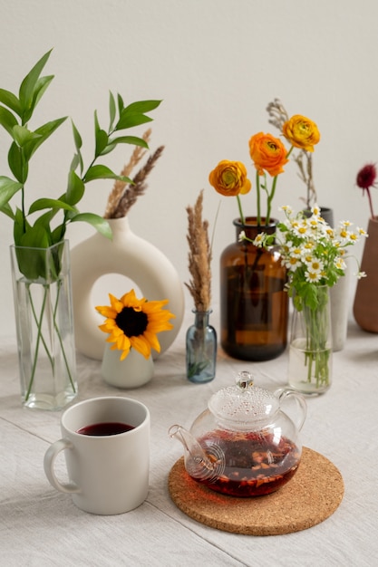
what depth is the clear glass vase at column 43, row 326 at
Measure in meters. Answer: The camera is 1.474 meters from the clear glass vase at column 43, row 326.
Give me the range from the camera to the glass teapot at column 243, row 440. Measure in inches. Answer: Close to 50.1 inches.
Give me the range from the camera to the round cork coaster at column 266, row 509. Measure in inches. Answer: It's roughly 49.3 inches from the lens.
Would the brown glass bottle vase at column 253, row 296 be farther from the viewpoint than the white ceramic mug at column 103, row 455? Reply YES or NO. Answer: YES
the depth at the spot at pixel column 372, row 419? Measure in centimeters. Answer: Maybe 145.8 centimeters.
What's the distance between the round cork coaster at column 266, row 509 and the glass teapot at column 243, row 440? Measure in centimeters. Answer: I get 7.3 centimeters.
